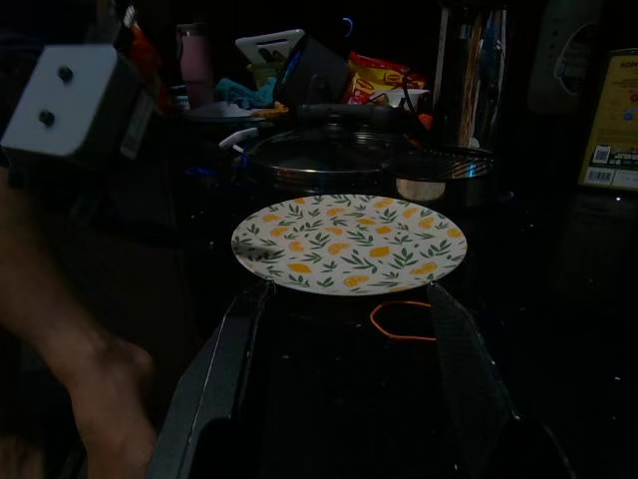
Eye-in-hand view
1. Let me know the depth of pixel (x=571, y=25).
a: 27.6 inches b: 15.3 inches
b
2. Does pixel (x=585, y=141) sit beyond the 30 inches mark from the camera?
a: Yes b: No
b
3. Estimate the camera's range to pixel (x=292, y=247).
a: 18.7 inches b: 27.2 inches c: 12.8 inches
c
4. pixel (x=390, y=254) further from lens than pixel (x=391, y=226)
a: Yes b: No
b
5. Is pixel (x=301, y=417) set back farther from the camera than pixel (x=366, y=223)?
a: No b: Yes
a
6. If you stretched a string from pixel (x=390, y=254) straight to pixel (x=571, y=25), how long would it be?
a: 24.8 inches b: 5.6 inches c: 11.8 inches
c
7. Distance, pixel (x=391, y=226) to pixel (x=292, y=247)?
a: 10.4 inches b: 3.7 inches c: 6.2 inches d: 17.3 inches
b
